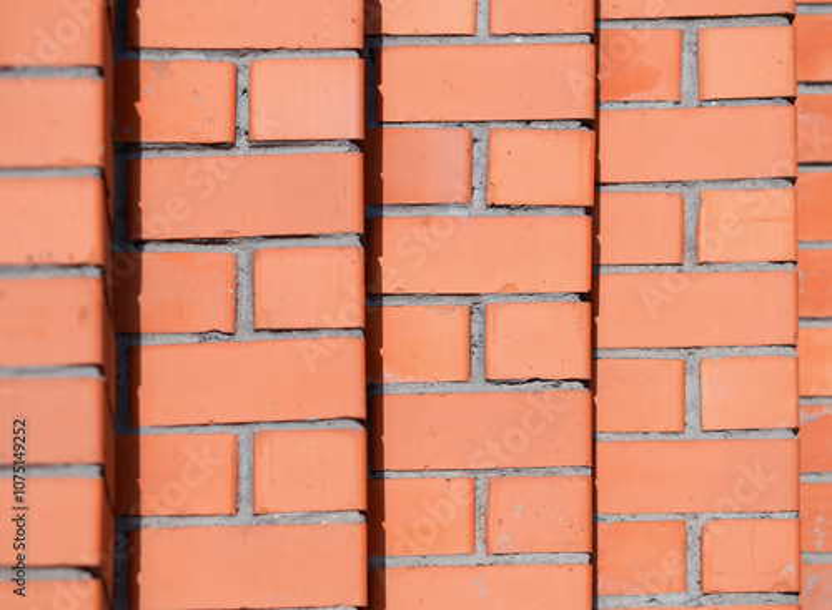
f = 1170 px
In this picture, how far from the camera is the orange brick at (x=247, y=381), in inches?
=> 48.3
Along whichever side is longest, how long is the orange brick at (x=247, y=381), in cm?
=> 24.5
